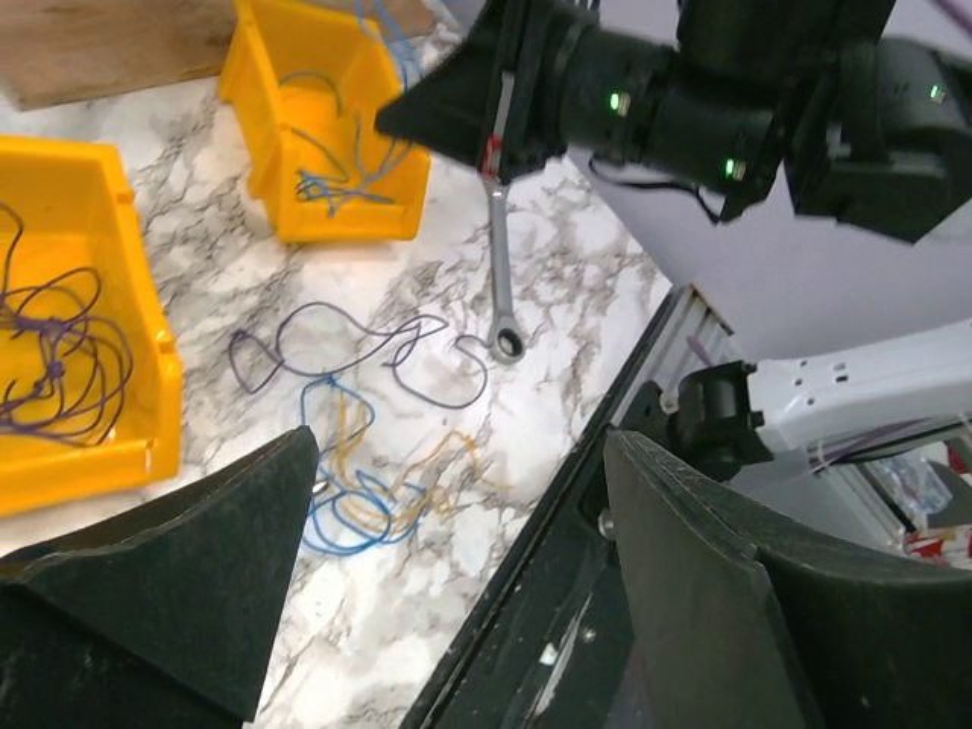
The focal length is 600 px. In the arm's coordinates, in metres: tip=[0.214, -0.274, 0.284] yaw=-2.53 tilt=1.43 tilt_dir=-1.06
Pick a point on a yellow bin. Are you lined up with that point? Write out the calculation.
Yellow bin: at (72, 198)
Spot straight below the gripper: (219, 594)
Gap right in the image ≈ -0.134 m
Gap up in the image ≈ 0.194 m
Image right, in the arm's axes = (cos(yaw), sin(yaw)) = (cos(-2.53), sin(-2.53)) = (-0.819, -0.574)
Image up, in the arm's axes = (-sin(yaw), cos(yaw)) = (0.574, -0.819)
Move = gap right × image right + gap up × image up = -0.134 × (-0.819, -0.574) + 0.194 × (0.574, -0.819) = (0.221, -0.082) m
Goal = tip + move = (0.214, -0.274) + (0.221, -0.082) = (0.435, -0.356) m
Distance to move = √(0.221² + (-0.082)²) = 0.236 m
Lined up (within 0.02 m)? 0.236 ≥ 0.02, so no
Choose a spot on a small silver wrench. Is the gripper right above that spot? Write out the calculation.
Small silver wrench: at (508, 345)
Spot straight below the gripper: (219, 594)
Gap right in the image ≈ 0.203 m
Gap up in the image ≈ 0.236 m
Image right, in the arm's axes = (cos(yaw), sin(yaw)) = (cos(-2.53), sin(-2.53)) = (-0.819, -0.574)
Image up, in the arm's axes = (-sin(yaw), cos(yaw)) = (0.574, -0.819)
Move = gap right × image right + gap up × image up = 0.203 × (-0.819, -0.574) + 0.236 × (0.574, -0.819) = (-0.031, -0.310) m
Goal = tip + move = (0.214, -0.274) + (-0.031, -0.310) = (0.183, -0.584) m
Distance to move = √((-0.031)² + (-0.310)²) = 0.312 m
Lined up (within 0.02 m)? 0.312 ≥ 0.02, so no
